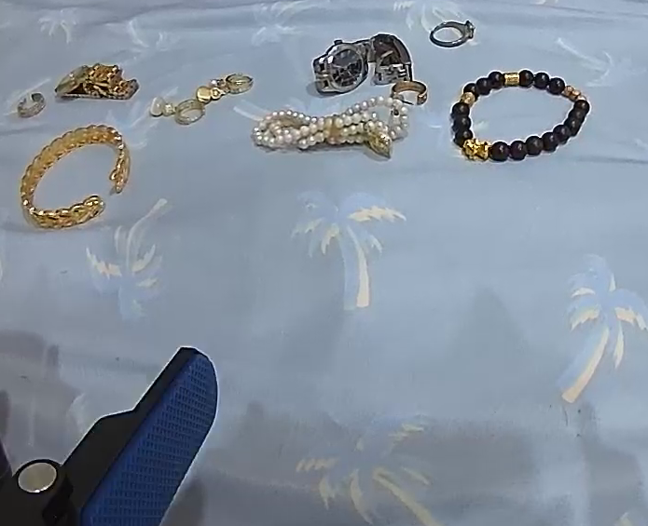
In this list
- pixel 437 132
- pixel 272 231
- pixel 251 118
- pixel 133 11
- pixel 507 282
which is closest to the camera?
pixel 507 282

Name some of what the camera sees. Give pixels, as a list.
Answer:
- bangle [75,175]
- pearl bracelet [334,128]
- bead bracelet [520,124]

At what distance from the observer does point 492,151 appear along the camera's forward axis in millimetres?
234

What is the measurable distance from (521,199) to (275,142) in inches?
4.28

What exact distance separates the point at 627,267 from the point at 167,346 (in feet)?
0.558

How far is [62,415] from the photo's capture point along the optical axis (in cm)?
18.7

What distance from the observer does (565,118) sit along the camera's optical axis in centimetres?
24.7

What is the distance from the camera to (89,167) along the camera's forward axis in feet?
0.863

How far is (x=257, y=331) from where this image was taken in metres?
0.200

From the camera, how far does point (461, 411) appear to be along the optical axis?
0.173 m

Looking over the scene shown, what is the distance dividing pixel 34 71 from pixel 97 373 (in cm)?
23.4

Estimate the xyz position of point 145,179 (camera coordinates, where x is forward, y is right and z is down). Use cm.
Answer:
(25.3, -8.2, -3.6)

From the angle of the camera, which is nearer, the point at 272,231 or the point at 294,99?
the point at 272,231

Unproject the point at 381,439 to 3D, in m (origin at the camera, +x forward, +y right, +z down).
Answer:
(0.171, 0.016, 0.054)

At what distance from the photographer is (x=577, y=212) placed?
213mm

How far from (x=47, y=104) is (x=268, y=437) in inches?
9.35

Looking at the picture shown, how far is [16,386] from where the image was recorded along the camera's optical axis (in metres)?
0.195

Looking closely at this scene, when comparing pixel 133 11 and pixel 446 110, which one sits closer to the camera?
pixel 446 110
